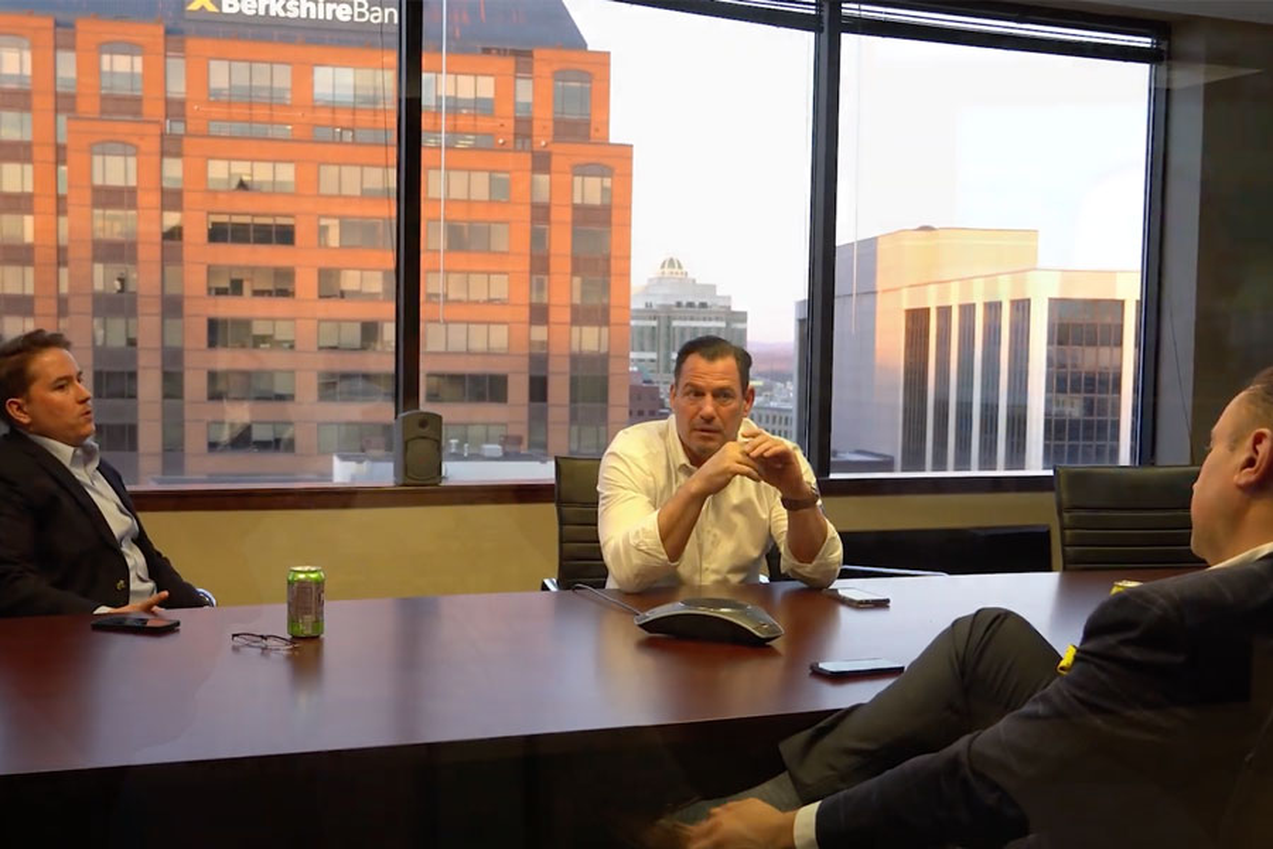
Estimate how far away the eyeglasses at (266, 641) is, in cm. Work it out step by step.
Edge pixels: (230, 638), (295, 644)
Real span across the line of sight ≈ 11.0 cm
Span in the image = √((295 - 230)² + (644 - 638)²) = 65 px
Focal length ≈ 1160 px
Distance = focal length × real span / span in the image = 1160 × 11.0 / 65 = 196.3 cm
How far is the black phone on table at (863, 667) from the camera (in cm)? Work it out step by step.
Edge pixels: (810, 670), (904, 665)
Real span across the line of sight ≈ 15.2 cm
Span in the image = √((904 - 810)² + (670 - 665)²) = 94 px
Distance = focal length × real span / span in the image = 1160 × 15.2 / 94 = 187.6 cm
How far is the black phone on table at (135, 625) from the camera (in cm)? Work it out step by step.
Edge pixels: (92, 620), (180, 627)
Real span across the line of sight ≈ 15.5 cm
Span in the image = √((180 - 92)² + (627 - 620)²) = 88 px
Distance = focal length × real span / span in the image = 1160 × 15.5 / 88 = 204.3 cm
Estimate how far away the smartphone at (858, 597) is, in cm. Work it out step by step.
Edge pixels: (825, 590), (888, 606)
Real span across the line of sight ≈ 13.6 cm
Span in the image = √((888 - 825)² + (606 - 590)²) = 65 px
Distance = focal length × real span / span in the image = 1160 × 13.6 / 65 = 242.7 cm
